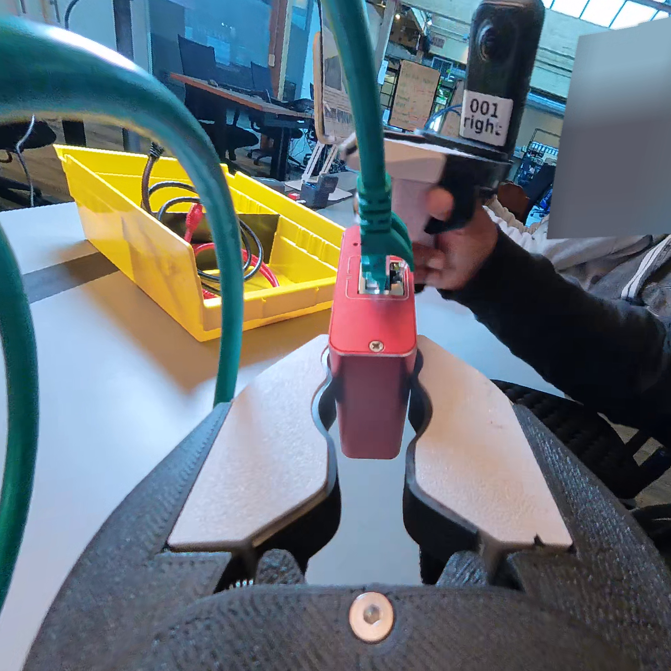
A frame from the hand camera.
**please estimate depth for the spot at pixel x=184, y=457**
Approx. 80mm.

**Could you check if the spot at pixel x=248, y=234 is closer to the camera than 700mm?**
Yes.

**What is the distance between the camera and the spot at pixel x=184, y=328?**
Approx. 391mm.

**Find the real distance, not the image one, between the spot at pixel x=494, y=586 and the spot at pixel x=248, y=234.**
Approx. 478mm.

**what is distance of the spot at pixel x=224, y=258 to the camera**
Approx. 94mm.

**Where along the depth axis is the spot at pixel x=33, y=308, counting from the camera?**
Approx. 373mm.

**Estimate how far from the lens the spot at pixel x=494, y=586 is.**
Approx. 60mm.

